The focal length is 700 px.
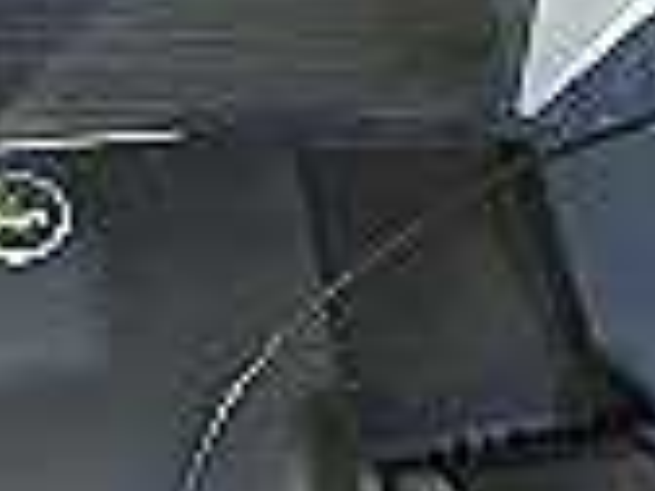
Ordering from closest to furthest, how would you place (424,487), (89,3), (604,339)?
(424,487)
(604,339)
(89,3)

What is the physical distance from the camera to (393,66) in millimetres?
860

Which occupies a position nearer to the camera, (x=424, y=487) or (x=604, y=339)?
(x=424, y=487)

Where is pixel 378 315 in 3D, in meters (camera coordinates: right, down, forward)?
(0.037, 0.050, 0.497)

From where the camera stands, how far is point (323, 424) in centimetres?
42.4

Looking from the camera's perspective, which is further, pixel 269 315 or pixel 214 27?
pixel 214 27

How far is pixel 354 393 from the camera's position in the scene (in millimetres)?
464

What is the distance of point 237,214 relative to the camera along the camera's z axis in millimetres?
470

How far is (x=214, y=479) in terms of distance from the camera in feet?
1.303

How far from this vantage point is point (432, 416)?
0.467 metres

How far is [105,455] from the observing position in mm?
390

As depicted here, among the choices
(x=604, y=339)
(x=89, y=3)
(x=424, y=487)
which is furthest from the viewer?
(x=89, y=3)

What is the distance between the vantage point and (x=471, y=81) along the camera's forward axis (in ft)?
2.894

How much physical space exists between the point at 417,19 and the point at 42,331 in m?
0.643

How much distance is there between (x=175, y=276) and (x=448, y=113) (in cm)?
51.8

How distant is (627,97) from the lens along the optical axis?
0.933 metres

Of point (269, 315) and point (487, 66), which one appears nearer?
point (269, 315)

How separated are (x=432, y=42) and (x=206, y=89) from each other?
291 millimetres

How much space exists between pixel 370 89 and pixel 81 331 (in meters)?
0.526

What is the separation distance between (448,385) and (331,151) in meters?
0.208

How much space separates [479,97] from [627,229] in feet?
1.251

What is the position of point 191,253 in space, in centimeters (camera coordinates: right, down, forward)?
(-8.5, 0.5, 45.1)

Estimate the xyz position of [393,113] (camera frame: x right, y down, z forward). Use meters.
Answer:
(0.081, -0.158, 0.843)
